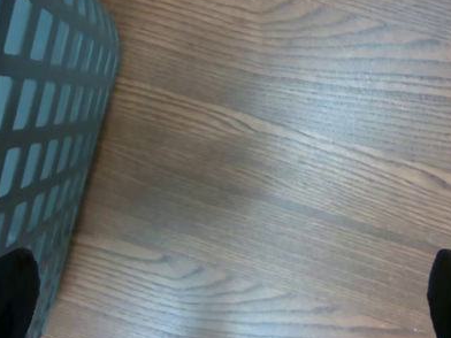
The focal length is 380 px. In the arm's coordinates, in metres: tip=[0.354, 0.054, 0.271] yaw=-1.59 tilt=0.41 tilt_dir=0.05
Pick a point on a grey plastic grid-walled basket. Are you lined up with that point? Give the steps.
Grey plastic grid-walled basket: pixel (9, 100)
Where the gripper would land: (234, 159)
Offset right in the picture ≈ -0.103 m
Offset up in the picture ≈ 0.046 m
Picture right, in the arm's axes = (cos(yaw), sin(yaw)) = (cos(-1.59), sin(-1.59)) = (-0.019, -1.000)
Picture up, in the arm's axes = (-sin(yaw), cos(yaw)) = (1.000, -0.019)
Move = offset right × picture right + offset up × picture up = -0.103 × (-0.019, -1.000) + 0.046 × (1.000, -0.019) = (0.048, 0.102) m
Target = tip + move = (0.354, 0.054) + (0.048, 0.102) = (0.402, 0.156) m
Distance to move = √(0.048² + 0.102²) = 0.113 m
Lined up (within 0.02 m)? 0.113 ≥ 0.02, so no
